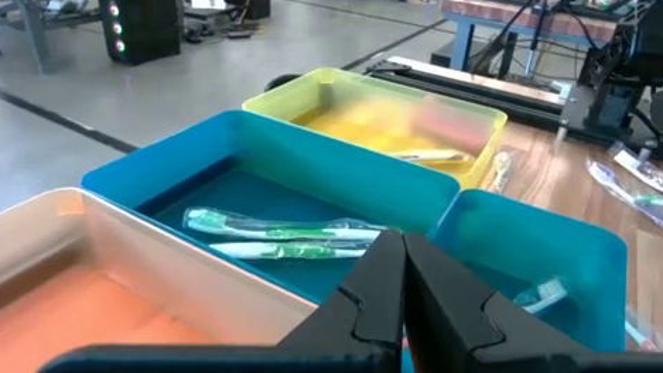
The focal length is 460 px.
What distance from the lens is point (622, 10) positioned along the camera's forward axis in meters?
1.50

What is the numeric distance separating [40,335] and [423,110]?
0.47 meters

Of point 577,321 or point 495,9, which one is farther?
point 495,9

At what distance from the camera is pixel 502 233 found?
1.225 ft

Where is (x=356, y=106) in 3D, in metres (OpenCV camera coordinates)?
(0.036, -0.112, 0.644)

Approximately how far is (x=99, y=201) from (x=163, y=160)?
0.09 metres

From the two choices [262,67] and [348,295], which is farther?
[262,67]

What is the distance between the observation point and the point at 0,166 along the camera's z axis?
2.11 metres

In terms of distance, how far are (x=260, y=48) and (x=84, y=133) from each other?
1.79m

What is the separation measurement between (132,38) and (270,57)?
98.5cm

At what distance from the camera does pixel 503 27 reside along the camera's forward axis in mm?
1558

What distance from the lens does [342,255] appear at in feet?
1.29

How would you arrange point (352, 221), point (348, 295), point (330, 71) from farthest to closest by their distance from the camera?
1. point (330, 71)
2. point (352, 221)
3. point (348, 295)

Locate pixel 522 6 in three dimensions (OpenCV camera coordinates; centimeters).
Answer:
(66.4, -62.6, 154.3)

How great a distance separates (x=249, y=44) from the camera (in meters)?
3.89

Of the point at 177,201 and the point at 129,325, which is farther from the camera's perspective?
the point at 177,201

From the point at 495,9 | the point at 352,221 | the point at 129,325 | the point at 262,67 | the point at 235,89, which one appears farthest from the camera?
the point at 262,67

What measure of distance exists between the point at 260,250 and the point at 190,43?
12.514 feet

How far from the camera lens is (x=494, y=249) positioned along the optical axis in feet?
1.25

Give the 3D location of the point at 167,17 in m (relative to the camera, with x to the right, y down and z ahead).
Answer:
(-1.208, -1.249, 3.431)

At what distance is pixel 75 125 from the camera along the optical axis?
8.111 ft

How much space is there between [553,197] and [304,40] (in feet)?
12.63

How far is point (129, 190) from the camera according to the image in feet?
1.32
